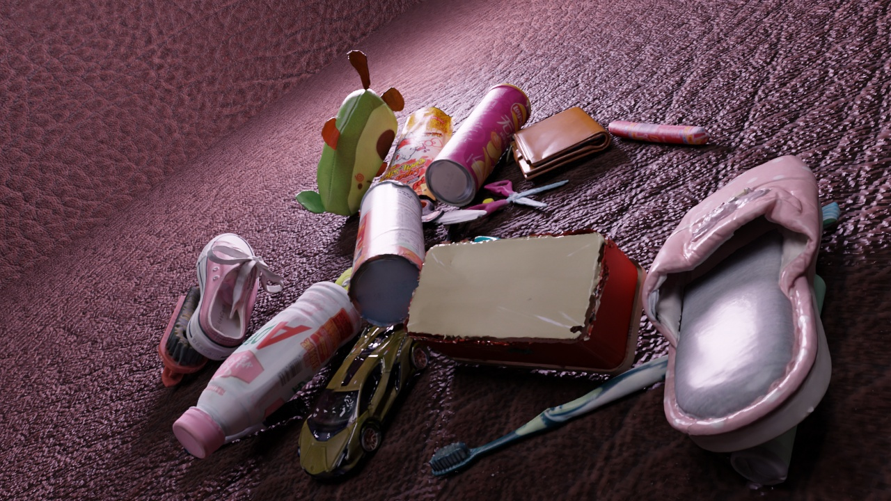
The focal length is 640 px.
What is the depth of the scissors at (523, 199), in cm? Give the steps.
Edge pixels: (467, 209), (568, 180)
Real size across the line of sight ≈ 12.1 cm
Apparent size = √((568 − 467)² + (209 − 180)²) = 105 px
Depth = focal length × real size ÷ apparent size = 640 × 12.1 ÷ 105 = 73.8 cm
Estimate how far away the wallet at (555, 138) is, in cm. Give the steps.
Edge pixels: (515, 160), (601, 125)
Real size across the line of sight ≈ 11.3 cm
Apparent size = √((601 − 515)² + (160 − 125)²) = 93 px
Depth = focal length × real size ÷ apparent size = 640 × 11.3 ÷ 93 = 77.8 cm
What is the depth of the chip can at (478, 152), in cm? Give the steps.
Edge pixels: (517, 86), (438, 201)
Real size across the line of sight ≈ 18.5 cm
Apparent size = √((517 − 438)² + (201 − 86)²) = 140 px
Depth = focal length × real size ÷ apparent size = 640 × 18.5 ÷ 140 = 84.6 cm
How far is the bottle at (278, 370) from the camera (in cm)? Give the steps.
Edge pixels: (344, 290), (189, 453)
Real size across the line of sight ≈ 20.7 cm
Apparent size = √((344 − 189)² + (453 − 290)²) = 225 px
Depth = focal length × real size ÷ apparent size = 640 × 20.7 ÷ 225 = 58.9 cm
